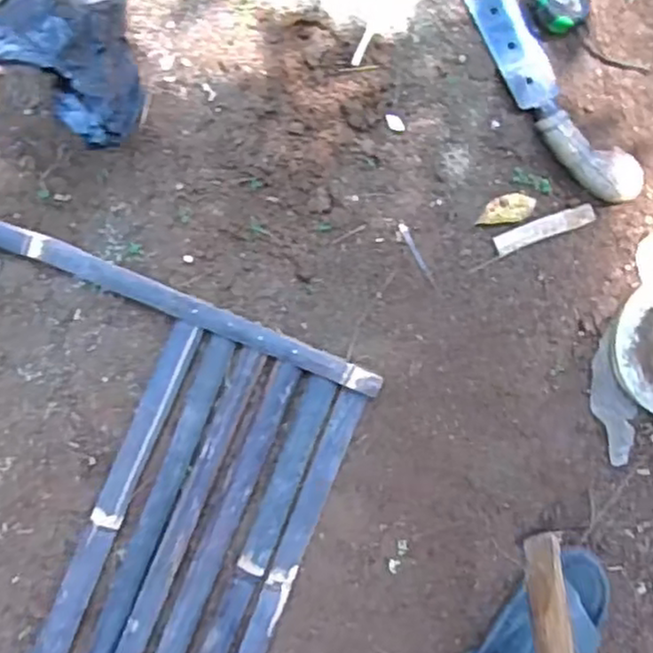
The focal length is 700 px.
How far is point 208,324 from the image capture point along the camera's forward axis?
34.37 inches

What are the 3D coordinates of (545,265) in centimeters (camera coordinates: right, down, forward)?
(29.4, -8.8, 95.9)

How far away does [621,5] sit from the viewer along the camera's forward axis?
94.2 centimetres

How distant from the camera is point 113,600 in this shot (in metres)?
0.90

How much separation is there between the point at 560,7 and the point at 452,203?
0.30 metres

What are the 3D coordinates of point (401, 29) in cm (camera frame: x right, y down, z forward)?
(9.9, -39.7, 89.5)

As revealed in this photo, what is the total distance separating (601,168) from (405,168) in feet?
0.83

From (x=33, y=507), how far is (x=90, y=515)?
77mm

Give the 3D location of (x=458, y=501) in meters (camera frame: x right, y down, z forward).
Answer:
(0.171, 0.222, 0.975)

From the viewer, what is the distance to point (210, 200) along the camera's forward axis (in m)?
0.88

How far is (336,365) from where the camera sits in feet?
2.93

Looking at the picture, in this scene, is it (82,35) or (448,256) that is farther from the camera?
(448,256)

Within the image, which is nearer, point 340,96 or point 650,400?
point 340,96

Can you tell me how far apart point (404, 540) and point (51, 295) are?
21.61 inches

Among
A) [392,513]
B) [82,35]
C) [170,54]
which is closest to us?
[82,35]

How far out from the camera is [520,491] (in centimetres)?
98.8

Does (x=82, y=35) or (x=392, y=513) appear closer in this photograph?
(x=82, y=35)

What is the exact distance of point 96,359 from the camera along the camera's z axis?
2.877 ft

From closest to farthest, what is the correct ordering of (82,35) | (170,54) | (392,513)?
(82,35) < (170,54) < (392,513)

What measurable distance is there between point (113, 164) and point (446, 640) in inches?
29.55

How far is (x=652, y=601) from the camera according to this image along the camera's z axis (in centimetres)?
102.7

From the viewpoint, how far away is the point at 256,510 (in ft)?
3.01

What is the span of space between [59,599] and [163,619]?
0.13 metres
